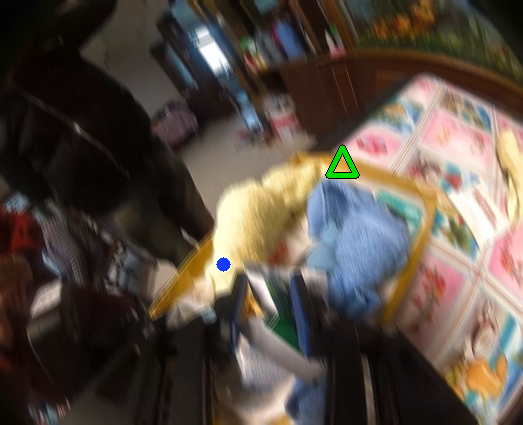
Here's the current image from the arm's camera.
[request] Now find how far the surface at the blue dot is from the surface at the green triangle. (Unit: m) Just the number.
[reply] 0.167
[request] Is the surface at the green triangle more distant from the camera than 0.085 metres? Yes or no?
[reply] Yes
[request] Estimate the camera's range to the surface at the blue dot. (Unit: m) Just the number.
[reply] 0.140
